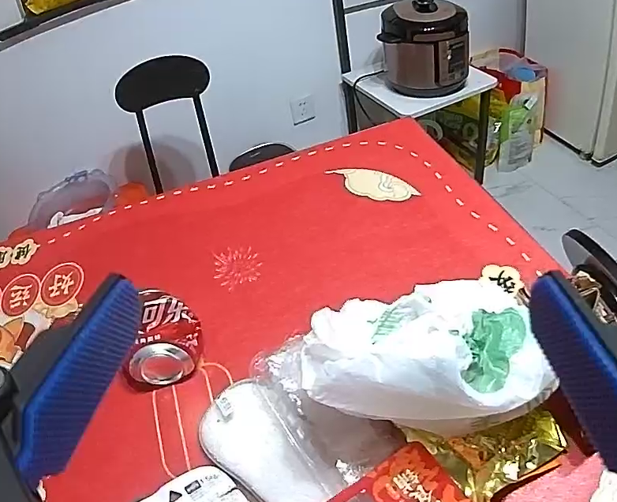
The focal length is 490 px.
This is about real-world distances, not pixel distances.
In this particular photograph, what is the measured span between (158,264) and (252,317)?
0.168m

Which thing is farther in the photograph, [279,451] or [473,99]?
[473,99]

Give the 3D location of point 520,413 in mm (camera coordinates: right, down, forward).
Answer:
(155, 131, 330)

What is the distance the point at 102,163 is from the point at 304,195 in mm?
1023

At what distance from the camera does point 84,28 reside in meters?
1.167

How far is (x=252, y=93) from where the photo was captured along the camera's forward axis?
154.5cm

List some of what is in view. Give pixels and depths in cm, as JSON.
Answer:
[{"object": "crushed red cola can", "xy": [167, 336], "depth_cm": 50.3}, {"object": "gold wrapper", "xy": [502, 455], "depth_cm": 34.6}, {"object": "red tablecloth", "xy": [337, 237], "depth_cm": 62.0}]

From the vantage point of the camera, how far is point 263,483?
387mm

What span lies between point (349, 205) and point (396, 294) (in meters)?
0.169

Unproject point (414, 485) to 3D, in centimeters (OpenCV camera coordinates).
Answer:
(7.1, 17.3, 31.6)

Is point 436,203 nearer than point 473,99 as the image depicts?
Yes

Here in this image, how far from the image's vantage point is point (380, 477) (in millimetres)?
318

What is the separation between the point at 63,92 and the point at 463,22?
3.984 ft

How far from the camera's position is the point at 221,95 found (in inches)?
59.06

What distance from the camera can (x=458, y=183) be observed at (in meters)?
0.649

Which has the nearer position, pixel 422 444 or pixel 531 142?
pixel 422 444

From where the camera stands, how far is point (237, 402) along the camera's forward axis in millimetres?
437

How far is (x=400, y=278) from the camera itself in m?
0.553
